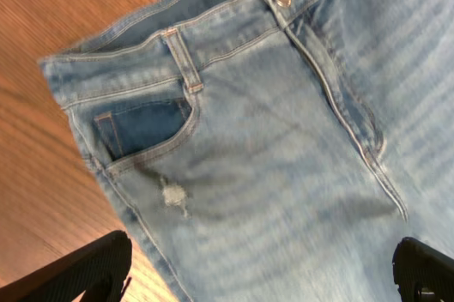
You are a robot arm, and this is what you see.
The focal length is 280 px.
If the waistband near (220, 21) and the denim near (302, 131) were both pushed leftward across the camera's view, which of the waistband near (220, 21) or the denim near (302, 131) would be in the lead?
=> the waistband
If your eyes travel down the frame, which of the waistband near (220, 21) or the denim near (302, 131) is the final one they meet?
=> the denim
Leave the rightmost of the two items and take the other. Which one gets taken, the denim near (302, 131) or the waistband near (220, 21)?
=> the waistband
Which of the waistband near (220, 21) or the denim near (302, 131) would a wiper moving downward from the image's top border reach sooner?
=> the waistband
